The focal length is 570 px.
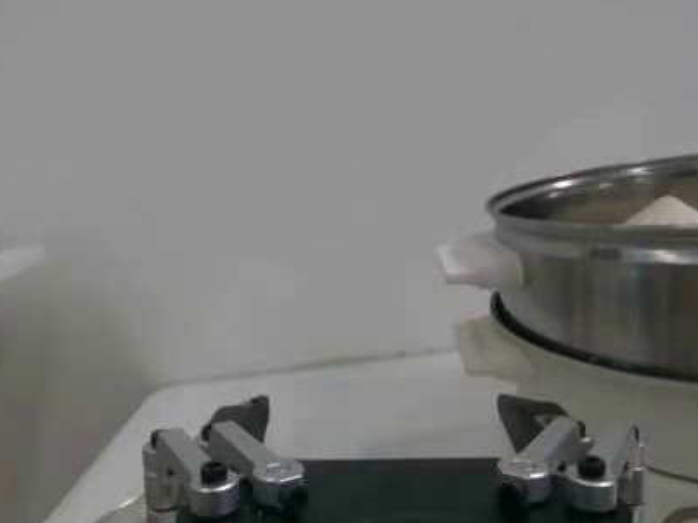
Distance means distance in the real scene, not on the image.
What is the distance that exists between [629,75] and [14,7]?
69.4 centimetres

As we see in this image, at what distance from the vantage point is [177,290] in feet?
2.33

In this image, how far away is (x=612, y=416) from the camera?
288mm

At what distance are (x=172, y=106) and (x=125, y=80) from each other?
0.06 metres

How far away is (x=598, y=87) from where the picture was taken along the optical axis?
64.6cm

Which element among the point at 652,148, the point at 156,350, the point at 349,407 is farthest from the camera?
the point at 156,350

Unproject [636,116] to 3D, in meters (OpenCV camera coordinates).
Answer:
(0.332, -0.167, 0.653)

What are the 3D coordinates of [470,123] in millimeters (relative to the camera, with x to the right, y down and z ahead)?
(140, -158, 658)

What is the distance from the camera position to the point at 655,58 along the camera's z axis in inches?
25.09

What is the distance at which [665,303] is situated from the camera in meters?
0.25

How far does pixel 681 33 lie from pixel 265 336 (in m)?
0.60

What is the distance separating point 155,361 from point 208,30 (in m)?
0.41

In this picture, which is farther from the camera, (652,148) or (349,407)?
(652,148)

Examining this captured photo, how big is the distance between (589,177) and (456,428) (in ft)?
0.84

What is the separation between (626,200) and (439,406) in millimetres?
267

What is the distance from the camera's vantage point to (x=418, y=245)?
692 millimetres

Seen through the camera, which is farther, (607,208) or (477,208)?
(477,208)

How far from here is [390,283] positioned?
704mm

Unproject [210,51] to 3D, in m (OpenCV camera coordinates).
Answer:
(-0.156, -0.236, 0.644)

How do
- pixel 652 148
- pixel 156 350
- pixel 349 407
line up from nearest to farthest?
pixel 349 407 < pixel 652 148 < pixel 156 350

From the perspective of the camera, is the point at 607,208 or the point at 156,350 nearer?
the point at 607,208

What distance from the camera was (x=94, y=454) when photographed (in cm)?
76.5

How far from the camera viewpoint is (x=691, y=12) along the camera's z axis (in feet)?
2.05
